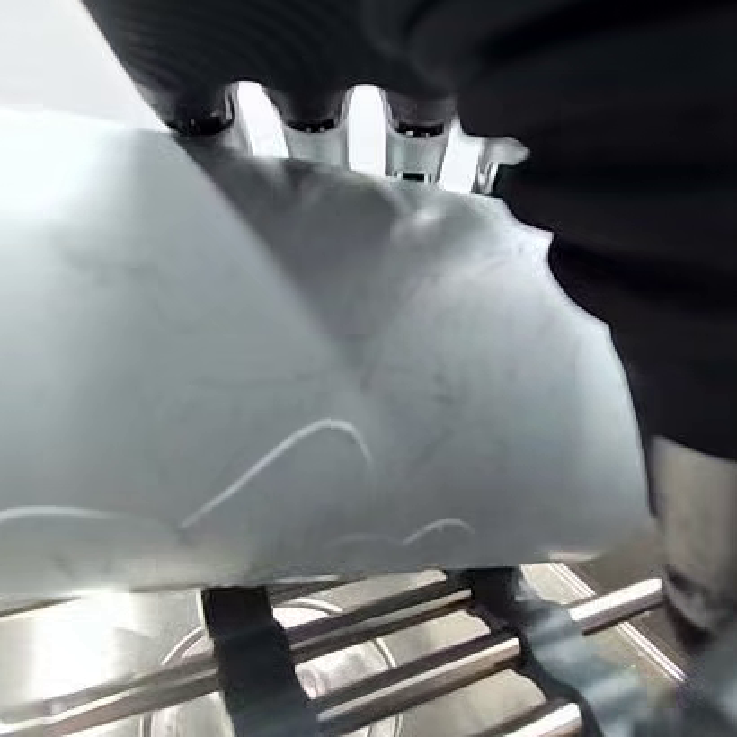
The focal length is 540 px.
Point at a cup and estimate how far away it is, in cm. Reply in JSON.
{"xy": [227, 360], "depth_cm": 7.8}
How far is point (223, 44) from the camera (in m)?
0.071
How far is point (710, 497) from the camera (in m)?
0.068
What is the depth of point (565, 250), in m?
0.064
